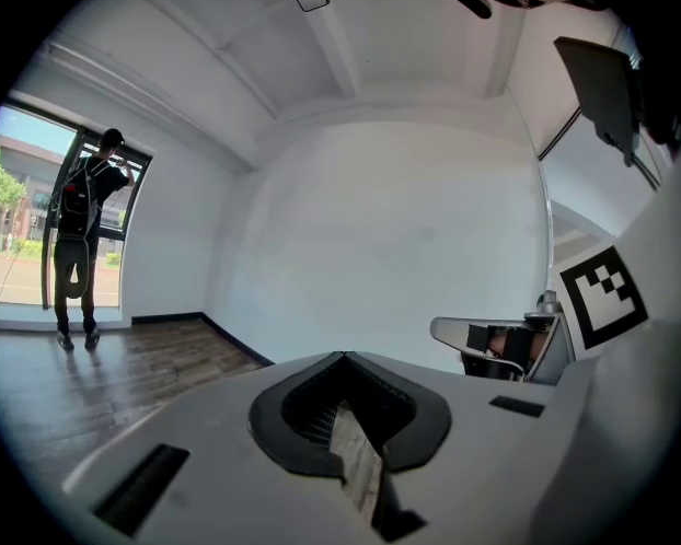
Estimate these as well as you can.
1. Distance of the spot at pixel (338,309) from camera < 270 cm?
Yep.
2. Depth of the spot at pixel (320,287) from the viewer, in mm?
1261 mm.
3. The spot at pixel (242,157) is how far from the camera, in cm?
142 cm.
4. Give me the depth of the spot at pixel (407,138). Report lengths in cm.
111 cm.
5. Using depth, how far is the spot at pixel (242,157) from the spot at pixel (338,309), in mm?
1869 mm.
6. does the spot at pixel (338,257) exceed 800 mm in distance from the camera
Yep.
